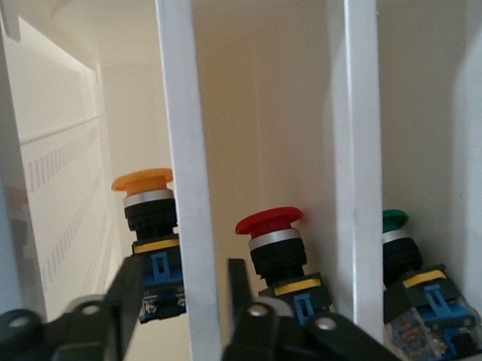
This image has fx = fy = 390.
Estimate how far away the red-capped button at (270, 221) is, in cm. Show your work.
Real size ≈ 3.8 cm
Edge pixels: (235, 231), (302, 212)
Apparent size = √((302 − 235)² + (231 − 212)²) = 70 px
Depth = focal length × real size ÷ apparent size = 390 × 3.8 ÷ 70 = 21.2 cm
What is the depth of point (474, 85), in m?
0.172
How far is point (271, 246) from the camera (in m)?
0.200
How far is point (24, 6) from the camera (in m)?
0.153
